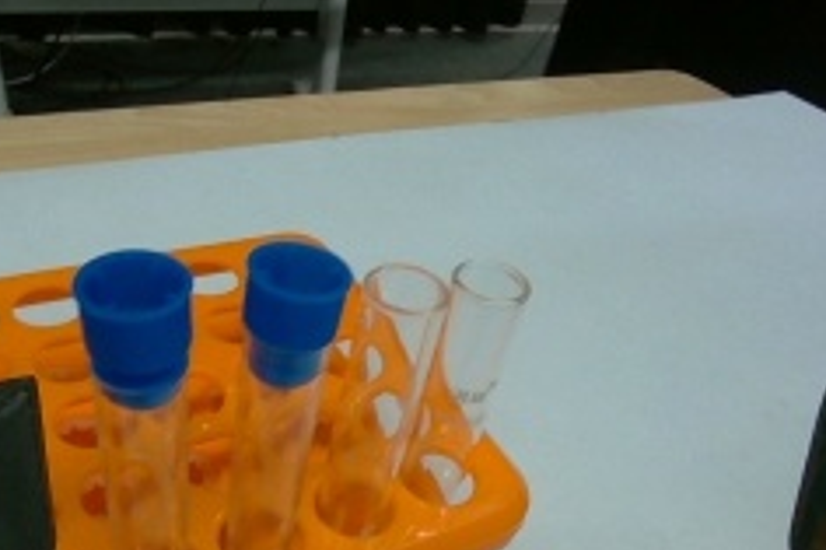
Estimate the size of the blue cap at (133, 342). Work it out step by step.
Real size: about 2.3 cm
Edges: (133, 250), (133, 408)
Size in the image = 408 - 250 = 158 px
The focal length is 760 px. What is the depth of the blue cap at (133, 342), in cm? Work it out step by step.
Depth = focal length * real size / size in the image = 760 * 2.3 / 158 = 11.1 cm
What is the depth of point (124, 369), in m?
0.107
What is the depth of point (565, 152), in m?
0.442
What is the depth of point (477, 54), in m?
2.384
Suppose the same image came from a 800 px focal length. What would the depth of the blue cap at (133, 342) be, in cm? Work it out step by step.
Depth = focal length * real size / size in the image = 800 * 2.3 / 158 = 11.6 cm
